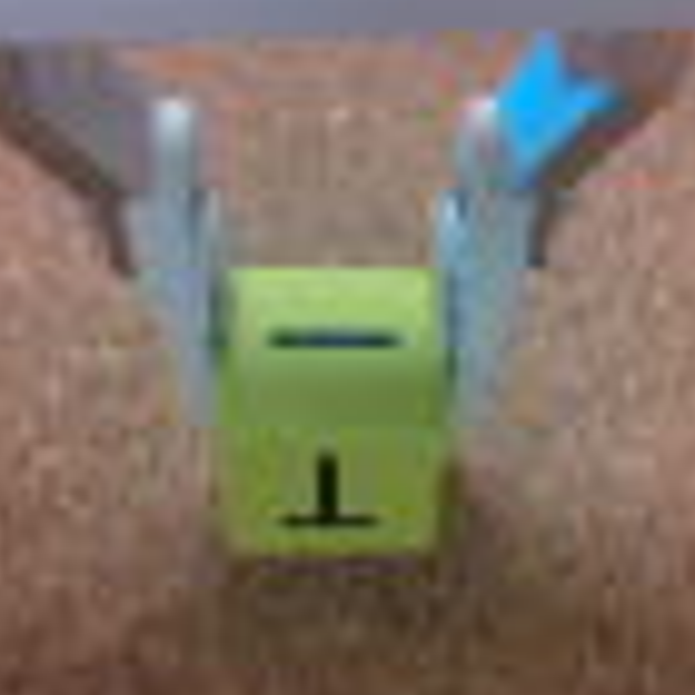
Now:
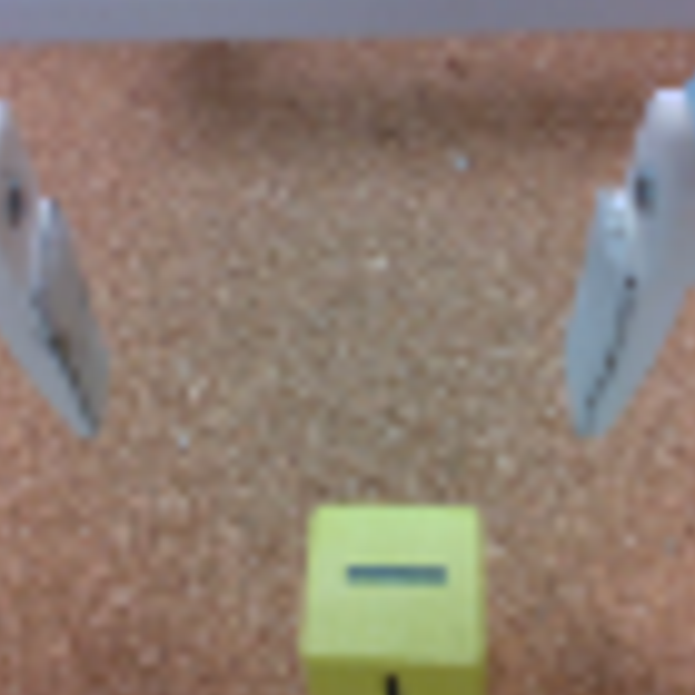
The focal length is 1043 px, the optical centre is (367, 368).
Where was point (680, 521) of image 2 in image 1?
[682, 362]
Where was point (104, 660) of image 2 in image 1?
[31, 523]
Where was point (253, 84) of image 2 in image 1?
out of view
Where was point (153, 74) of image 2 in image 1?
out of view
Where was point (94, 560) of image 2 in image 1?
[20, 420]
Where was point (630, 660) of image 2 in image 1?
[631, 506]
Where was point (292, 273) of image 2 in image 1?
[246, 124]
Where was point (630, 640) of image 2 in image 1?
[630, 486]
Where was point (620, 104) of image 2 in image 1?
out of view
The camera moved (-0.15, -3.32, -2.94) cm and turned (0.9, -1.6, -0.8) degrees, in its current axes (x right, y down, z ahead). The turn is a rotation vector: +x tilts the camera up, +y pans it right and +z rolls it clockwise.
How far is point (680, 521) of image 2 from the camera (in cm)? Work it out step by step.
Match in image 1: (682, 362)
Lens distortion: small
Without the rotation = (682, 362) rotated by (-0.9, 1.6, 0.8) degrees = (714, 383)
Disparity in y = 383 − 521 = -138 px
Pixels from centre = 383 − 368 = 15 px
Depth = (focal length × move down − pixels from centre × move ahead) / disparity = (1043 × (-3.32) − 15 × (-2.94)) / (-138) = (-3462.76 − (-44.1)) / (-138) = -3418.66 / (-138) = 24.8 cm
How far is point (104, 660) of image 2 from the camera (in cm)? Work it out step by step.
Match in image 1: (31, 523)
Lens distortion: small
Without the rotation = (31, 523) rotated by (-0.9, 1.6, 0.8) degrees = (60, 534)
Disparity in y = 534 − 660 = -126 px
Pixels from centre = 534 − 368 = 166 px
Depth = (focal length × move down − pixels from centre × move ahead) / disparity = (1043 × (-3.32) − 166 × (-2.94)) / (-126) = (-3462.76 − (-488.04)) / (-126) = -2974.72 / (-126) = 23.6 cm
